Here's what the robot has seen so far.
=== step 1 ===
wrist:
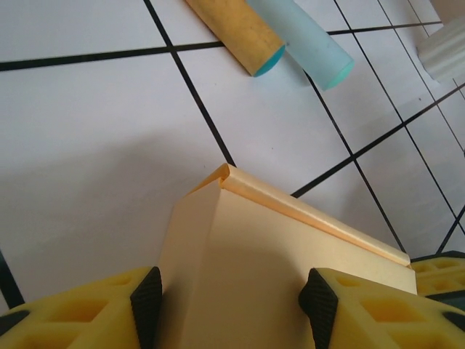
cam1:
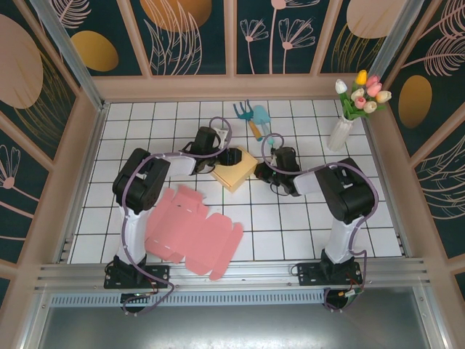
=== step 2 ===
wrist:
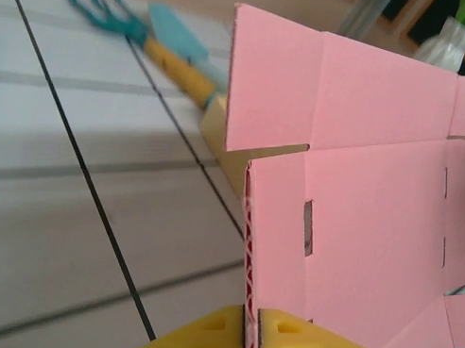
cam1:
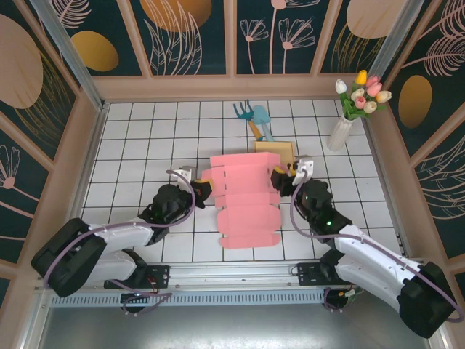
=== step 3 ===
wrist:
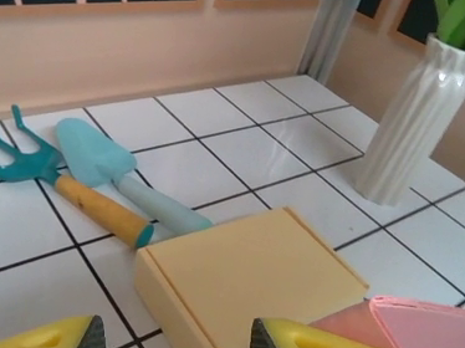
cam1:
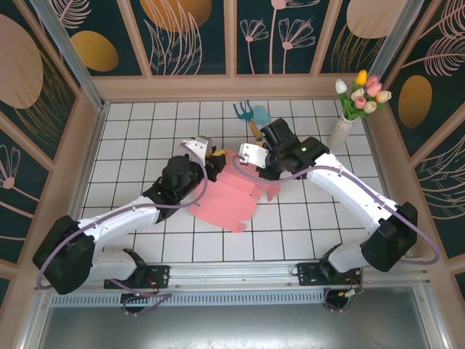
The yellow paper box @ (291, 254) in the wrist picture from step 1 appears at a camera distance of 10 centimeters.
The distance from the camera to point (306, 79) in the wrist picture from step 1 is 21 centimeters.
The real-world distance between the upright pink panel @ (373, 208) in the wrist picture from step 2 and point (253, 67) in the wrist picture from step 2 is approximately 9 centimeters.
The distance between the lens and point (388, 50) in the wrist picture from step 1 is 30 centimeters.
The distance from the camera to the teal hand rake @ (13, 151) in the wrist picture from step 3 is 46 centimeters.
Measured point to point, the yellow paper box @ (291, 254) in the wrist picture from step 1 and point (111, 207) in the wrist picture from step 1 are 7 centimeters apart.
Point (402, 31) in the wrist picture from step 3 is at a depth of 75 centimeters.
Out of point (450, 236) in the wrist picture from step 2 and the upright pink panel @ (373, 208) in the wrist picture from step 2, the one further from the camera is point (450, 236) in the wrist picture from step 2.
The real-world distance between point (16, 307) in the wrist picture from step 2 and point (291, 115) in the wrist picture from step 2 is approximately 17 centimeters.
